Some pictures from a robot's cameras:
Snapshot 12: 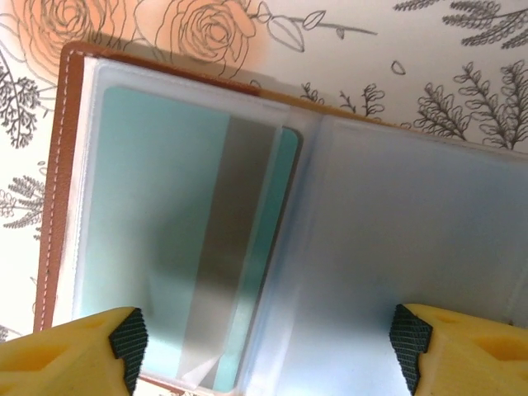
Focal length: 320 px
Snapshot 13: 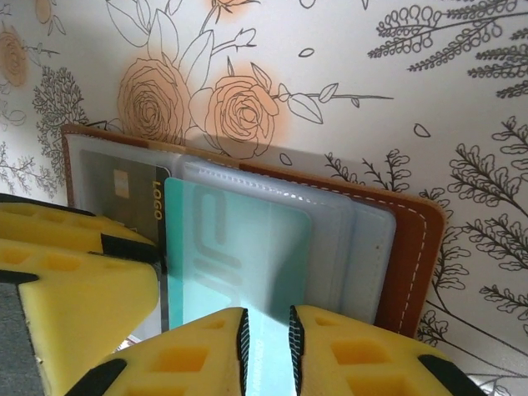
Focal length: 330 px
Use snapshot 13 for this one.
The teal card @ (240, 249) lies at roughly 99 millimeters from the camera.
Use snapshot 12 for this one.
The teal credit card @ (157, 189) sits 91 millimeters from the camera.
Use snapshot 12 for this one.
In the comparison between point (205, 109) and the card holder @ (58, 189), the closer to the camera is point (205, 109).
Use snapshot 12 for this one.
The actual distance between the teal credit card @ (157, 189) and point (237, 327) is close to 48 millimeters.
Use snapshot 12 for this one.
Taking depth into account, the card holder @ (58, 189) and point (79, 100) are 30 millimeters apart.
